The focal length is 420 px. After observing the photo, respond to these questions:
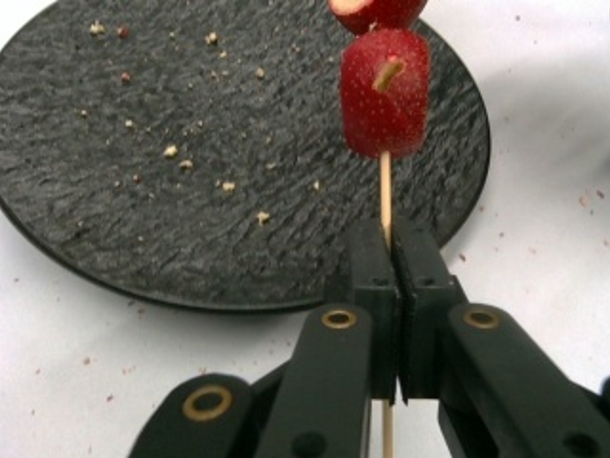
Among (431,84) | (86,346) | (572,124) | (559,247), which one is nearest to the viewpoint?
(86,346)

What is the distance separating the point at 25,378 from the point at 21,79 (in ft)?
0.381

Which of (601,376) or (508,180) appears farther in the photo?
(508,180)

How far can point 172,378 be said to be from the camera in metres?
0.139

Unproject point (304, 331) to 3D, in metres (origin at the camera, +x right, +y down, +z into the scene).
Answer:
(0.000, 0.017, 0.069)

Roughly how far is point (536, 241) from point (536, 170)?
4.4cm

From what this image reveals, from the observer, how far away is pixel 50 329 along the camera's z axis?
0.145 metres

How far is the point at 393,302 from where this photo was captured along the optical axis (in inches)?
3.09

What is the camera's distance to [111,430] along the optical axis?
0.130 meters

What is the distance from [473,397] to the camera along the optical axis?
0.059 meters

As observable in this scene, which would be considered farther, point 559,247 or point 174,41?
point 174,41

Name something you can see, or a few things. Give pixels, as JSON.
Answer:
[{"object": "wooden skewer", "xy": [386, 199]}]

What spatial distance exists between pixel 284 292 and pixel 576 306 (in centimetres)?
12.3

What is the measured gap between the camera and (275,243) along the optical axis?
0.152 m

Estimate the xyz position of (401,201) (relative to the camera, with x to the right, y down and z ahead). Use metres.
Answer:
(0.039, -0.011, 0.164)

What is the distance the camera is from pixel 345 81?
95 millimetres

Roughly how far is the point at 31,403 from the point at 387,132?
132 millimetres

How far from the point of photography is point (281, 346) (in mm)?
146
